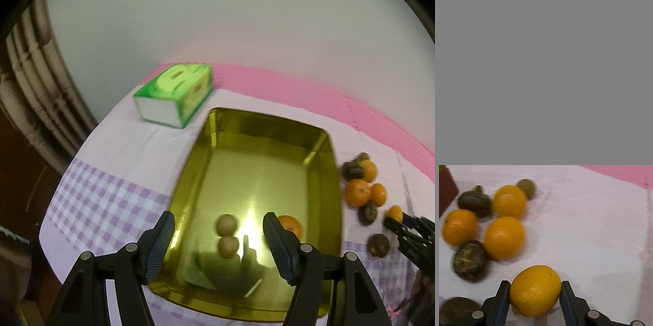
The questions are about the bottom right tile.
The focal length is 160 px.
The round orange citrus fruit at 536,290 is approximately 39 mm in width.
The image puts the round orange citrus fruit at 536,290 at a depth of 96 mm.
